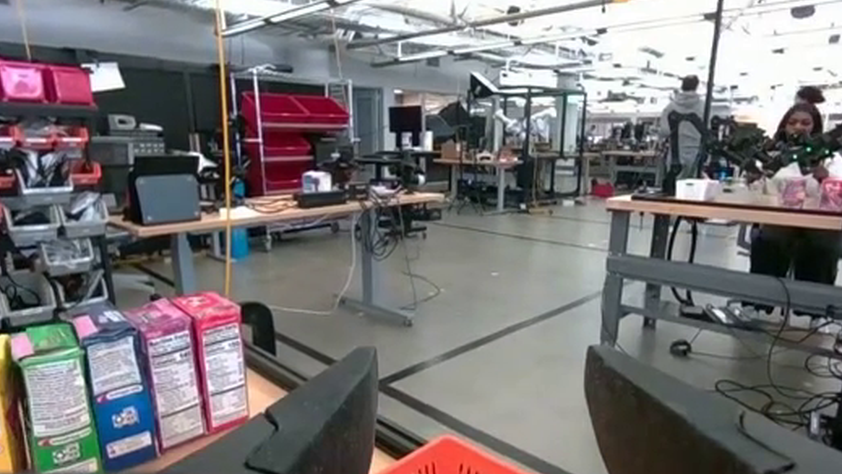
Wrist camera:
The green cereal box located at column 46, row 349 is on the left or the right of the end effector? Left.
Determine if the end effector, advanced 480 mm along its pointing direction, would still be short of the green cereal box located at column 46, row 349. No.
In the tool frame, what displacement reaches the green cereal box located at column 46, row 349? Left 296 mm / down 130 mm / forward 247 mm.
